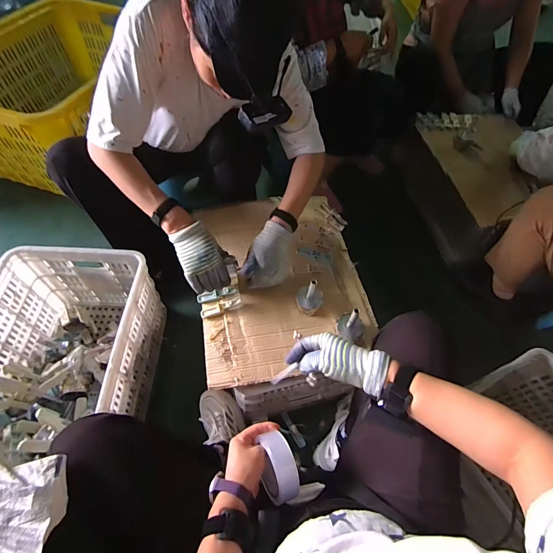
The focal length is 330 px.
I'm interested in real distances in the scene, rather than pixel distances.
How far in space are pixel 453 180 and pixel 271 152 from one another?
0.716m

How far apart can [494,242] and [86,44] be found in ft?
6.578

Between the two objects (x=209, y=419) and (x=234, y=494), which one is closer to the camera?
(x=234, y=494)

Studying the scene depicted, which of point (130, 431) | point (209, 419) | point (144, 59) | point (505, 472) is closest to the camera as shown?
point (505, 472)

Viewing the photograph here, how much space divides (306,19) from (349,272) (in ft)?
2.687

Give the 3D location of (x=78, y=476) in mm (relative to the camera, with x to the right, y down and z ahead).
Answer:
(-292, 293, 483)

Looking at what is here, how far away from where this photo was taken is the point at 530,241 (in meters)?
0.928

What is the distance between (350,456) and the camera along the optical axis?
606 mm

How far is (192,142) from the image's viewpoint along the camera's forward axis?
2.991ft

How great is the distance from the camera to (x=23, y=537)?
1.361 ft

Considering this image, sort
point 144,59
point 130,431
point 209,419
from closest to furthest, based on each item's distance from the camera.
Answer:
point 130,431, point 144,59, point 209,419

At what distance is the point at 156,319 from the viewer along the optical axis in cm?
101.5

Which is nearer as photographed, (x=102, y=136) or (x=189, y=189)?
(x=102, y=136)

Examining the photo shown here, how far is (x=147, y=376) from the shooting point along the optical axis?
0.957 metres

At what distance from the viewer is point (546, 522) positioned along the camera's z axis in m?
0.282

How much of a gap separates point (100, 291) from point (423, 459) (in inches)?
37.61

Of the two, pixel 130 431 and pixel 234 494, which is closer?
pixel 234 494

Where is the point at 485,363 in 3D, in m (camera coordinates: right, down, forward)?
(0.747, 0.313, 1.177)

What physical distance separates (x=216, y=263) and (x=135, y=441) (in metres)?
0.365

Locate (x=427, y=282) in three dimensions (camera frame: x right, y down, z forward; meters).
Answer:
(0.612, 0.025, 1.333)

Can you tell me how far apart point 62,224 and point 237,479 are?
1149 mm

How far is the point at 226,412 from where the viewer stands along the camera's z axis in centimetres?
86.6

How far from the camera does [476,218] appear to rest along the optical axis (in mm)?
1056
